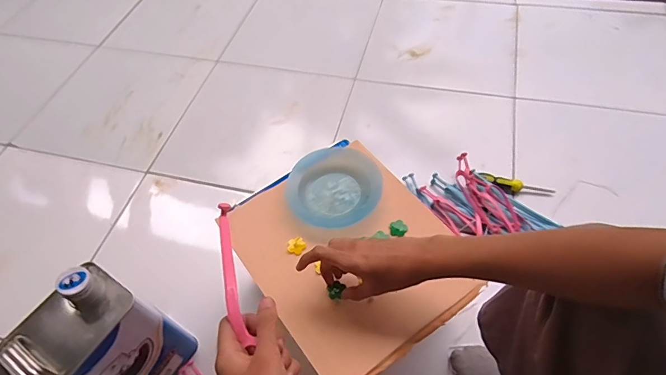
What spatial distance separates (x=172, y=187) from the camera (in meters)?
0.899

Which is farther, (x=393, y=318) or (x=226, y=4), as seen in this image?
(x=226, y=4)

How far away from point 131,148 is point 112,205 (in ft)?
0.511

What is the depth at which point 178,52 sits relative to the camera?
3.790 feet

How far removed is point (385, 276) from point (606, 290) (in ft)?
0.623

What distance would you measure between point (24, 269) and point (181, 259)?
0.288 m

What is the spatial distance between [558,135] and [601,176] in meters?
0.133

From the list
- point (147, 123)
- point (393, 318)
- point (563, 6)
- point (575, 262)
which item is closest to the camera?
point (575, 262)

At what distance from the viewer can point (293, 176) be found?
22.24 inches

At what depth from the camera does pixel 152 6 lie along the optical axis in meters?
1.228

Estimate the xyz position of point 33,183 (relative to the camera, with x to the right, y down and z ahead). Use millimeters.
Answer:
(-657, -9, 900)

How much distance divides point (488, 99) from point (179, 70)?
795 mm

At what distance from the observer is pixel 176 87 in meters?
1.038

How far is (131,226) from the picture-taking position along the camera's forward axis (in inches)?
33.59

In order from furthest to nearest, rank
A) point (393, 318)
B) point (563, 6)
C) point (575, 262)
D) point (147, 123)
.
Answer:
1. point (563, 6)
2. point (147, 123)
3. point (393, 318)
4. point (575, 262)

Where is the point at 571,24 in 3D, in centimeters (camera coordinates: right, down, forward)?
(62.3, -42.4, 106.9)

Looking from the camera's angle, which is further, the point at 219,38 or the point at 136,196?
the point at 219,38

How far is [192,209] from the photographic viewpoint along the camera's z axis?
0.875 metres

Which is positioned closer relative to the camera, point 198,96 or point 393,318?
point 393,318

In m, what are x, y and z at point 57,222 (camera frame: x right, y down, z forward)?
(-0.566, 0.072, 0.843)

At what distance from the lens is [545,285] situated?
1.143 ft

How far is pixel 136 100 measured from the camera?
1.059m

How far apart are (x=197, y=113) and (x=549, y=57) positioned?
0.884 m
